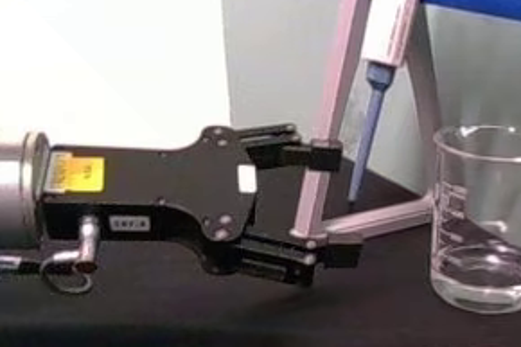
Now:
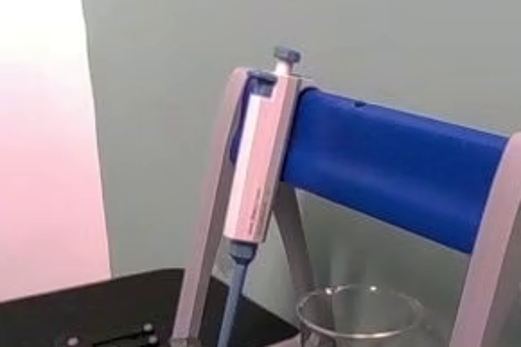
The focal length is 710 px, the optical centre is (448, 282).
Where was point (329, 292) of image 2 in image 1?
[464, 131]
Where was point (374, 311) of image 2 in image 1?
[512, 152]
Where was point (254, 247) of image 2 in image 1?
[391, 71]
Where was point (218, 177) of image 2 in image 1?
[354, 6]
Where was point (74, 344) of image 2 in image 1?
[220, 133]
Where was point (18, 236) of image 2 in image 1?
[151, 122]
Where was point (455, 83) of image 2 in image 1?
out of view
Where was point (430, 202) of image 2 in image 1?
out of view
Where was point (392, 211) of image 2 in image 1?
out of view
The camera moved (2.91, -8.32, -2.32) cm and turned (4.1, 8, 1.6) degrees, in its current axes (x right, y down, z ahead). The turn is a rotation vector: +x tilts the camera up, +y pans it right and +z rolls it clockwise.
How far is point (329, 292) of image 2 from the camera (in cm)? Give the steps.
In image 1: (464, 131)
Lens distortion: small
Without the rotation = (464, 131) rotated by (-4.1, -8, -1.6) degrees = (361, 184)
Disparity in y = 184 − 292 = -108 px
Pixels from centre = 184 − 282 = -98 px
Depth = (focal length × move down − pixels from centre × move ahead) ÷ disparity = (710 × (-8.32) − (-98) × (-2.32)) ÷ (-108) = (-5907.2 − 227.36) ÷ (-108) = -6134.56 ÷ (-108) = 56.8 cm
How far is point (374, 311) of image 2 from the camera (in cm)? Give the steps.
In image 1: (512, 152)
Lens distortion: small
Without the rotation = (512, 152) rotated by (-4.1, -8, -1.6) degrees = (410, 204)
Disparity in y = 204 − 311 = -107 px
Pixels from centre = 204 − 282 = -78 px
Depth = (focal length × move down − pixels from centre × move ahead) ÷ disparity = (710 × (-8.32) − (-78) × (-2.32)) ÷ (-107) = (-5907.2 − 180.96) ÷ (-107) = -6088.16 ÷ (-107) = 56.9 cm
